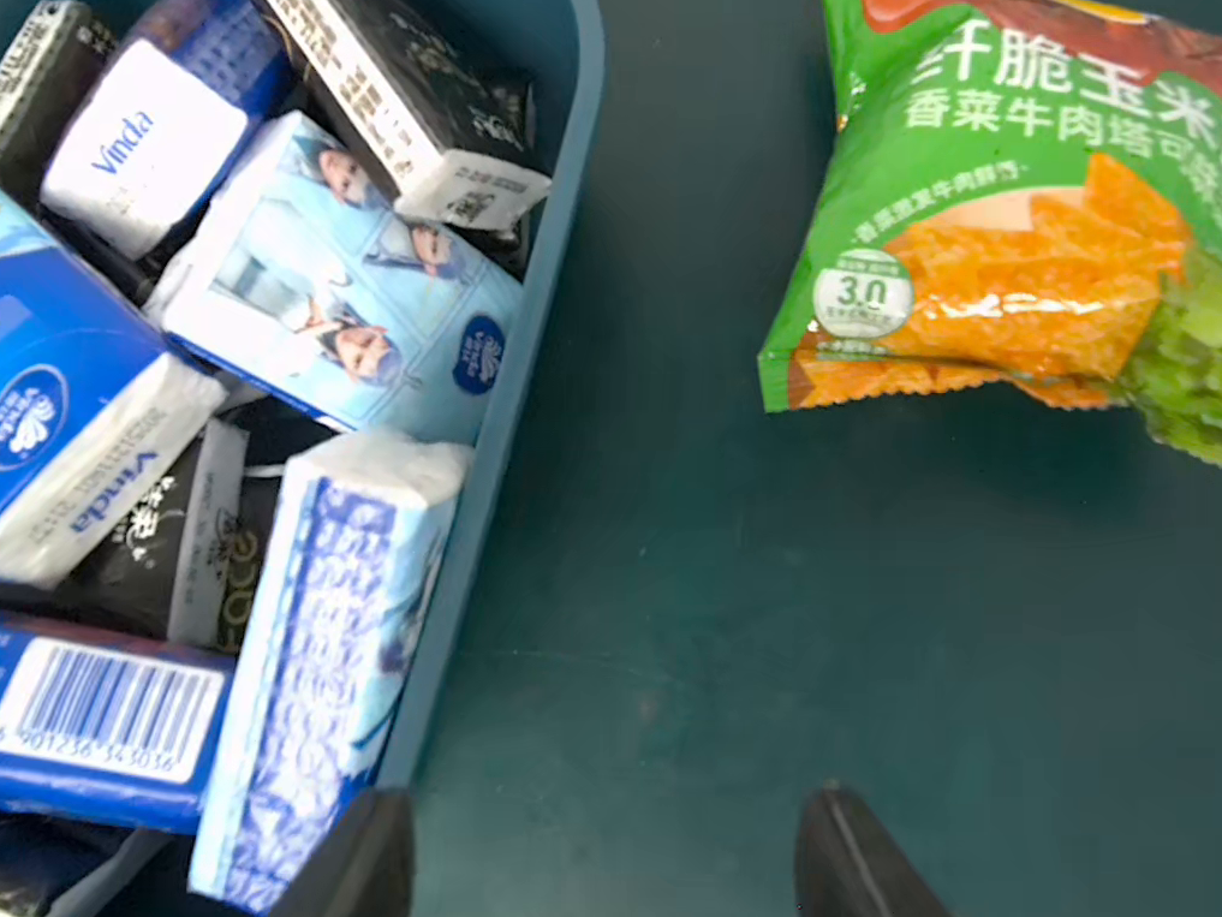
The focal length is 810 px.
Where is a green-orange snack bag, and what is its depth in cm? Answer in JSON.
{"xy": [1037, 230], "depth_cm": 17.7}
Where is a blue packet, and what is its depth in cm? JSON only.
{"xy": [4, 710], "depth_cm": 16.1}
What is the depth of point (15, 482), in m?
0.156
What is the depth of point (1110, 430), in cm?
22.3
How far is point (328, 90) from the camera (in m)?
0.181
